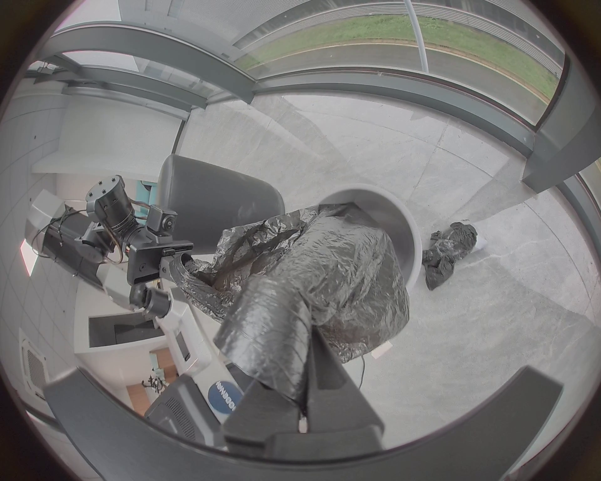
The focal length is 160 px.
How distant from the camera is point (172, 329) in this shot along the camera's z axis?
0.391 metres

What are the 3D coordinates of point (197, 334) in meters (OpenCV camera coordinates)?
(-0.293, 0.267, 0.373)

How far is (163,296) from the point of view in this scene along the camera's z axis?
1.271ft

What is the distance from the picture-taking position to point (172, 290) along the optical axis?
0.440 meters

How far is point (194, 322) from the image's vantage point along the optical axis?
39.5cm

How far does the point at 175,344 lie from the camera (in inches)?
14.39

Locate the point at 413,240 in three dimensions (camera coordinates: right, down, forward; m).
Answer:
(0.163, 0.000, 0.202)

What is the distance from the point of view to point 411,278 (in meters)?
0.202

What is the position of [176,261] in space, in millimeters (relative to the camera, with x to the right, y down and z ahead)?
(-145, 25, 161)

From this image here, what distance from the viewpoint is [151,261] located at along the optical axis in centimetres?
15.4

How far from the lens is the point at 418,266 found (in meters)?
0.197

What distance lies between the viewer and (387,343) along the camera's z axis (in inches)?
16.54
